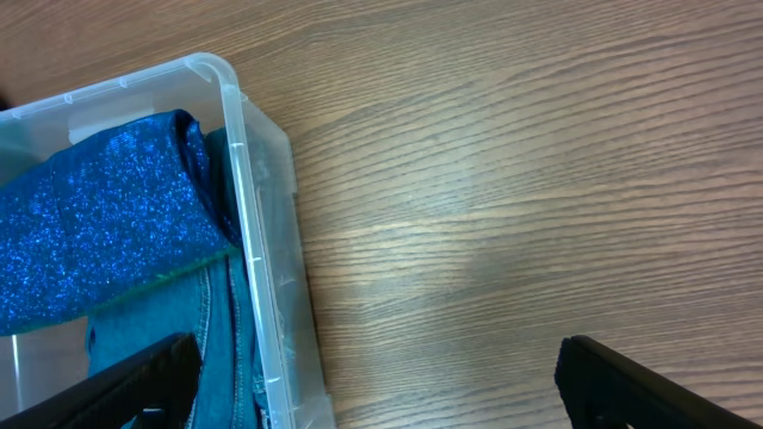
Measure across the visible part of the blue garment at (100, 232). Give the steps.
Actual span ~ 12.4 cm
Edges: (68, 149), (124, 294)
Span in pixels = sqrt((124 - 68)**2 + (294 - 149)**2) = 155 px
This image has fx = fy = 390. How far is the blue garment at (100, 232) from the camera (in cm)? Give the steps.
Depth = focal length * actual span / span in pixels = 390 * 12.4 / 155 = 31.2 cm
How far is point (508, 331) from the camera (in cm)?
35.4
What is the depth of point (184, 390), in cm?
8.8
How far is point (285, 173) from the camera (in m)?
0.391
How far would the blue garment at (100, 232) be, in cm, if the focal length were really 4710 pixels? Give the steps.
Depth = focal length * actual span / span in pixels = 4710 * 12.4 / 155 = 376.8 cm
